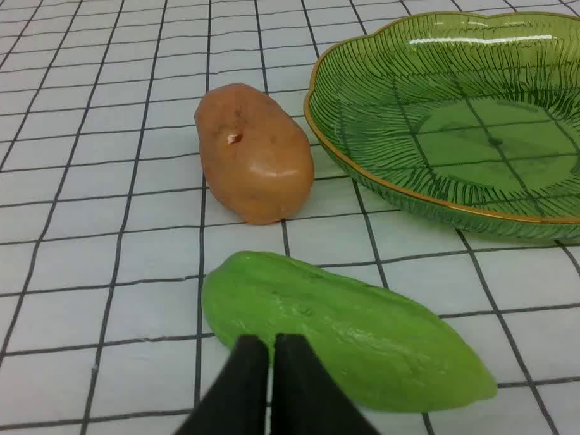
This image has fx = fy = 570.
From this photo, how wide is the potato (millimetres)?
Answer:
62
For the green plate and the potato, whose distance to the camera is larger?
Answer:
green plate
